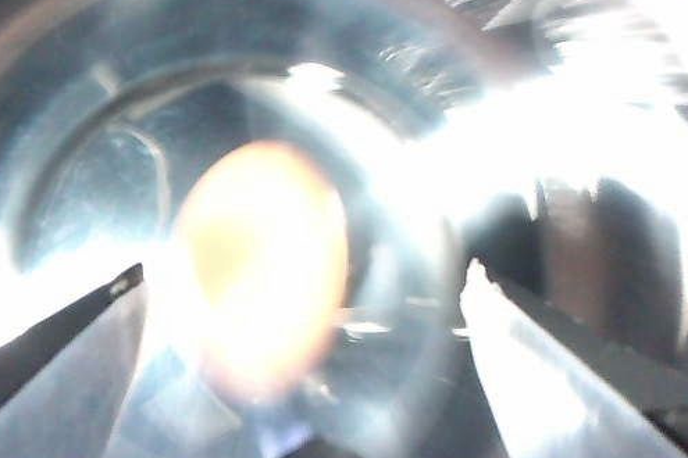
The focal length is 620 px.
Tell me how long the small reddish-brown oval egg at (260, 264) is, end to end. -> Maybe 3.1 inches.
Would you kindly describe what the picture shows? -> The picture shows a brightly lit, overexposed oval object with a pale yellow and orange hue, positioned between two pointed gripper jaws in front of a shiny, curved, silvery surface with strong glare.
Find the true width of the small reddish-brown oval egg at (260, 264). -> That'd be about 2.2 inches.
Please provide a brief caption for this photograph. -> Glowing oval object between gripper jaws
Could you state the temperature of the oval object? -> The temperature of the oval object cannot be determined from the photograph.
